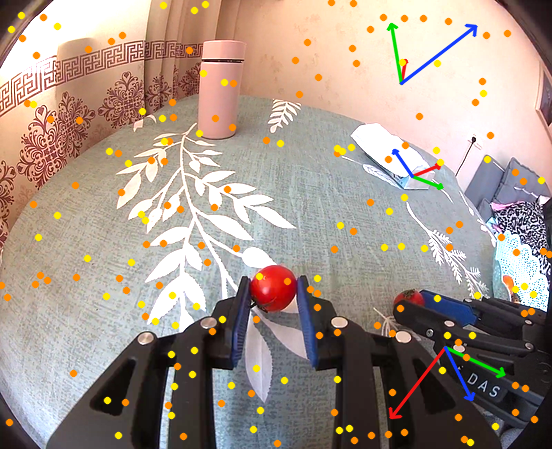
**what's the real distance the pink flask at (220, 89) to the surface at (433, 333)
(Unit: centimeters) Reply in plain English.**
They're about 36.0 centimeters apart.

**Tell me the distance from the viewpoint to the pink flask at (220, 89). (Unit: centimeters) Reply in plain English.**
Around 25.6 centimeters.

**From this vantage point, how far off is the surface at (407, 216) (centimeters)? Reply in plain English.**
Its depth is about 25.3 centimeters.

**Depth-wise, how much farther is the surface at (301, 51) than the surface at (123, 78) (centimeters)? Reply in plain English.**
Estimated 46.4 centimeters.

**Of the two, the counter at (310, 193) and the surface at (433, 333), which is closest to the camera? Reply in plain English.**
That would be the surface at (433, 333).

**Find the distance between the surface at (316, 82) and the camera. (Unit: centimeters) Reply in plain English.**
Depth: 83.6 centimeters.

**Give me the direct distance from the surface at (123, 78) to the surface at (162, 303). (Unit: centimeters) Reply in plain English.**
I'd say 45.7 centimeters.

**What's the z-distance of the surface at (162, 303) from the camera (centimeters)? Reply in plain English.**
Close to 12.6 centimeters.

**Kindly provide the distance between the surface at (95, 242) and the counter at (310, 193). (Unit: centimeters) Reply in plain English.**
roughly 23.3 centimeters

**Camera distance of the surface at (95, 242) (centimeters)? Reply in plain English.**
Depth: 13.8 centimeters.

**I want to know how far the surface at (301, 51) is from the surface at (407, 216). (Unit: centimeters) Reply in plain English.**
Somewhere around 94.7 centimeters.

